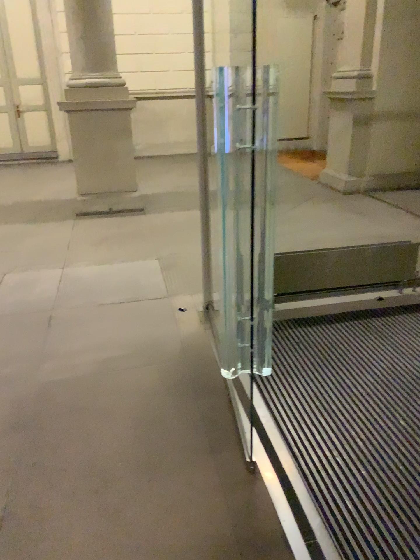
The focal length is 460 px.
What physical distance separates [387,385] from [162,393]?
46.7 inches

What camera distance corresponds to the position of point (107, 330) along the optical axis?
3088 mm

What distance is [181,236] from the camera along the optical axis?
4.92 metres

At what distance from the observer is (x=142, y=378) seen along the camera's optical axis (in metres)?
2.56

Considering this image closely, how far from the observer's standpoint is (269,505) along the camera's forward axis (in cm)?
177

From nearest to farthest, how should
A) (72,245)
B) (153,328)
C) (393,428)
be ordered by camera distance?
1. (393,428)
2. (153,328)
3. (72,245)

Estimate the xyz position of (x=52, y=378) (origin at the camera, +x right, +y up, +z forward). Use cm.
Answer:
(-87, -58, 258)

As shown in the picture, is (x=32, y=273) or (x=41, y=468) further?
(x=32, y=273)

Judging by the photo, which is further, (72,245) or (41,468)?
(72,245)

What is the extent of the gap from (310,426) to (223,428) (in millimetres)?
410

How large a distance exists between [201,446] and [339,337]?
1279 millimetres

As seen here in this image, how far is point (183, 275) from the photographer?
155 inches

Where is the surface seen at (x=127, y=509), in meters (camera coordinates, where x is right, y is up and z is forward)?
(-0.31, -0.90, 1.76)

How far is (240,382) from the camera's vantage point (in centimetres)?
245

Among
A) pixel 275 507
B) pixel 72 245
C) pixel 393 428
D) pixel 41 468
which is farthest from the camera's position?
pixel 72 245

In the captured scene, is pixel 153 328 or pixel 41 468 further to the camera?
pixel 153 328

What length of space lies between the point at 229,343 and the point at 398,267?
1.90 meters

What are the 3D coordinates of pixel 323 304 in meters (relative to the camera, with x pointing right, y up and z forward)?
(0.80, -0.21, 3.24)

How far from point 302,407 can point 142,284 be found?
189 cm

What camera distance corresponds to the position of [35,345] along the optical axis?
293 cm

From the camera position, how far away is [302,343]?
2.87m

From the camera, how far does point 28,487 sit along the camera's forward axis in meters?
1.87

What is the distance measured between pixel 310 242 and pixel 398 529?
10.6ft
